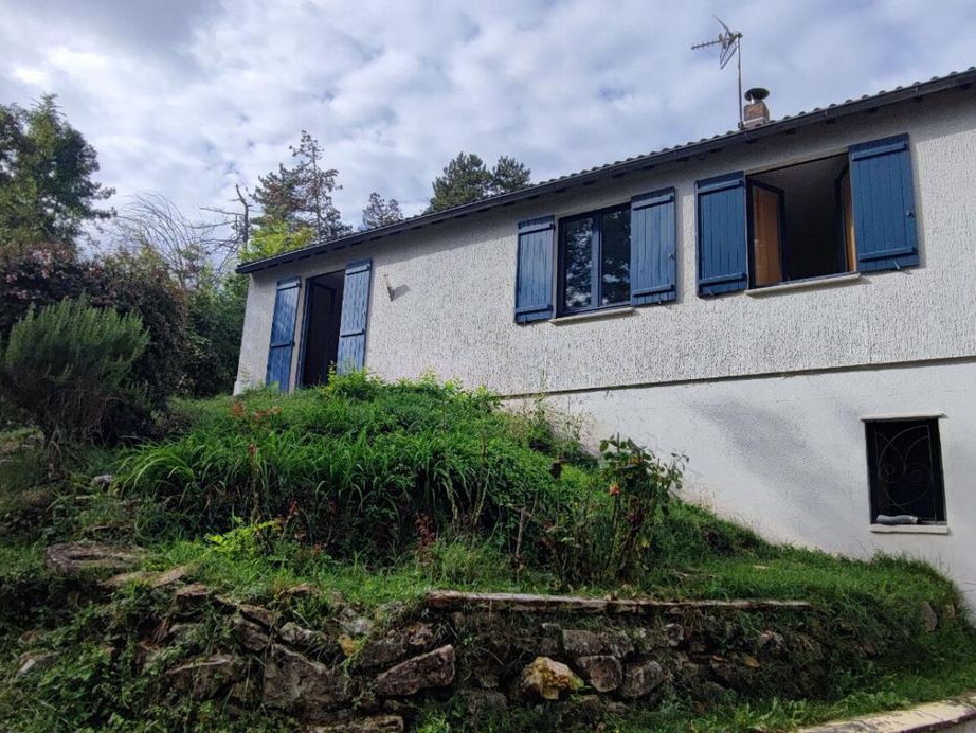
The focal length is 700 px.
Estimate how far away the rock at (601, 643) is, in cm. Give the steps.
Edge pixels: (561, 643), (633, 644)
True size ≈ 33.5 cm
Size in pixels = √((633 - 561)² + (644 - 643)²) = 72 px
Distance = focal length × true size / size in pixels = 700 × 33.5 / 72 = 325.7 cm
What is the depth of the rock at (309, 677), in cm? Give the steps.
Edge pixels: (261, 664), (346, 702)
True size ≈ 35.7 cm
Size in pixels = √((346 - 261)² + (702 - 664)²) = 93 px
Distance = focal length × true size / size in pixels = 700 × 35.7 / 93 = 268.7 cm
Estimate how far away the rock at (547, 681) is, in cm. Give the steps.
Edge pixels: (518, 682), (584, 682)
True size ≈ 28.3 cm
Size in pixels = 584 - 518 = 66 px
Distance = focal length × true size / size in pixels = 700 × 28.3 / 66 = 300.2 cm
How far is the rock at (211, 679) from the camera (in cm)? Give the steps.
Edge pixels: (173, 689), (245, 661)
True size ≈ 30.0 cm
Size in pixels = √((245 - 173)² + (689 - 661)²) = 77 px
Distance = focal length × true size / size in pixels = 700 × 30.0 / 77 = 272.7 cm
